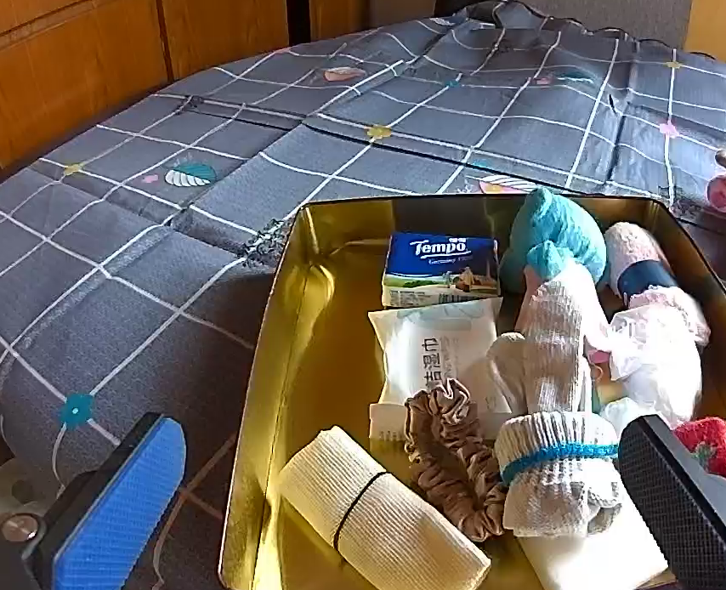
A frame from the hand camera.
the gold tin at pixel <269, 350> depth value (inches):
11
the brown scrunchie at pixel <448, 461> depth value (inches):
10
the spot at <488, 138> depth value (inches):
21
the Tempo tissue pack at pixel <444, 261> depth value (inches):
13
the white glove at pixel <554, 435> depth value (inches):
8
